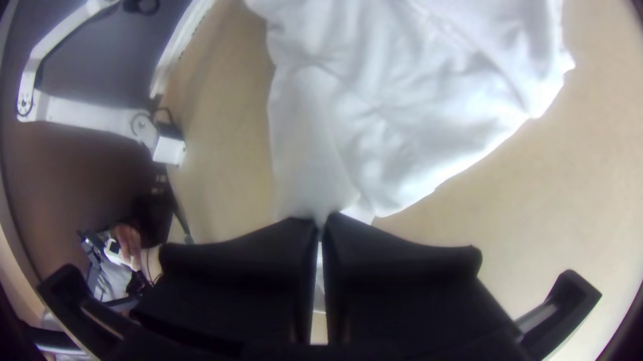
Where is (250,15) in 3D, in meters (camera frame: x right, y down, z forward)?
(-0.133, -0.256, 0.357)

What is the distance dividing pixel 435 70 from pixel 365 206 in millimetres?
128

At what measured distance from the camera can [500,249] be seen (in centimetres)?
12.5

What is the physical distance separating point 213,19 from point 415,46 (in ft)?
1.698

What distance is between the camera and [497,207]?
133 millimetres

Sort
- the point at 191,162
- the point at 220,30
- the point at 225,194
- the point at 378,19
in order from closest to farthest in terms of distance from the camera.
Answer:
the point at 378,19
the point at 225,194
the point at 191,162
the point at 220,30

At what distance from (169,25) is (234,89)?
781mm

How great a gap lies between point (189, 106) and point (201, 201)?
21.2 cm

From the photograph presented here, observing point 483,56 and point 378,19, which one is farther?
point 378,19

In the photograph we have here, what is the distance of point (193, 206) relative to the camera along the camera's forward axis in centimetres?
34.7

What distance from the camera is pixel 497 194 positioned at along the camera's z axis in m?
0.135

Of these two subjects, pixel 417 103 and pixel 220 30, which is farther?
pixel 220 30

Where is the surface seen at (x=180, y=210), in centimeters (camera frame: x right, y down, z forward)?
(-27.4, 11.0, 37.5)

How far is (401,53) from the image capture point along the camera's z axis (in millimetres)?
189

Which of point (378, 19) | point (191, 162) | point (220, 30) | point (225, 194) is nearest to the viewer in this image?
point (378, 19)

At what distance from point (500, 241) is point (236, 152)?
0.311 metres

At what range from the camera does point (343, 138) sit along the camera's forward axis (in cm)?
18.8

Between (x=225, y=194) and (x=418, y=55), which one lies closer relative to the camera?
(x=418, y=55)

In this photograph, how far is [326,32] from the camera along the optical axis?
0.228m

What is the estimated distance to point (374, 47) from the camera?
8.04 inches

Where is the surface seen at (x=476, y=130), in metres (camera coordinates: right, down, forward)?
(0.117, -0.017, 0.146)

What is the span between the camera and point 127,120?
0.313 meters

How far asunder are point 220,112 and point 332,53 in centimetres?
21.5
